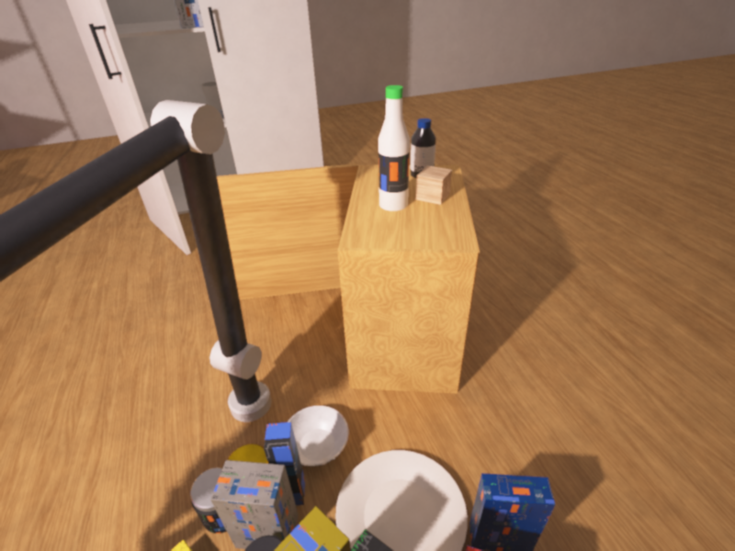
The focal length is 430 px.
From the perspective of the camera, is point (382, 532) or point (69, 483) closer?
point (382, 532)

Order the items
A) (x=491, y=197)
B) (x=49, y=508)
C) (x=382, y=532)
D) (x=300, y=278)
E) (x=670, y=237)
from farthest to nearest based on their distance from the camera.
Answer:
(x=491, y=197), (x=670, y=237), (x=300, y=278), (x=49, y=508), (x=382, y=532)

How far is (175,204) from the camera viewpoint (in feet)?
5.766

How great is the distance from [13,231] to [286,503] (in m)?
0.534

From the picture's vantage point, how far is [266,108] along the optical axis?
1585mm

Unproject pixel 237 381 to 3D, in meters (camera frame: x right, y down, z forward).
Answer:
(-0.266, 0.217, 0.875)

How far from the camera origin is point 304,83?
157.9 centimetres

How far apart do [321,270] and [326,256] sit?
0.050 meters

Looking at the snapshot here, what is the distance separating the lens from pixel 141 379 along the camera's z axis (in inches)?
40.74

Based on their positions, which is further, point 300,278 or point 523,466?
point 300,278

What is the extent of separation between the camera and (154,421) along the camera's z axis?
940 mm

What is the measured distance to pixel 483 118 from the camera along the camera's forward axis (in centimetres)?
257.0

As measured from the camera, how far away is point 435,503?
776 mm

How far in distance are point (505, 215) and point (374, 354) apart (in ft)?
3.126

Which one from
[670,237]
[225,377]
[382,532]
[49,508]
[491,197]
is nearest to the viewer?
[382,532]

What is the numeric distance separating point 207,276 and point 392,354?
1.346 feet

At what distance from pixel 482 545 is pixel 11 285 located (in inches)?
60.40

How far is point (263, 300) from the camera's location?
4.133 feet

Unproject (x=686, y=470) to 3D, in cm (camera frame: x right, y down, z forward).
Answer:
(60.8, 37.2, 81.4)

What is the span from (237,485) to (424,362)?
0.441 metres

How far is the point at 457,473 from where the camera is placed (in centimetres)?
82.4

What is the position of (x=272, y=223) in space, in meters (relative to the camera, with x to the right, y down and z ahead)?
(-0.251, -0.137, 1.131)

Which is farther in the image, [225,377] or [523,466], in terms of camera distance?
[225,377]
